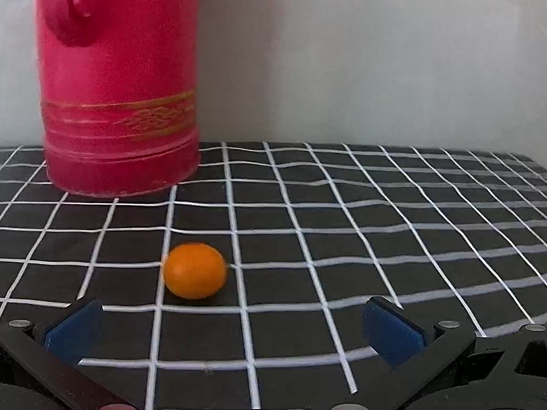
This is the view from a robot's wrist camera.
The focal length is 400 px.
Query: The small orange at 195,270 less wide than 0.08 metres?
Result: Yes
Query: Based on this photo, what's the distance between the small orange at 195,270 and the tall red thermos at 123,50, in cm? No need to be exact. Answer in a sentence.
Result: Measured point to point, the small orange at 195,270 and the tall red thermos at 123,50 are 17 centimetres apart.
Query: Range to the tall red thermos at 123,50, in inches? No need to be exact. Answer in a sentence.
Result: From where the picture was taken, the tall red thermos at 123,50 is about 10 inches away.
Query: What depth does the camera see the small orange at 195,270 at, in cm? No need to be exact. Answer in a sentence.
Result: The z-distance from the camera to the small orange at 195,270 is 20 centimetres.
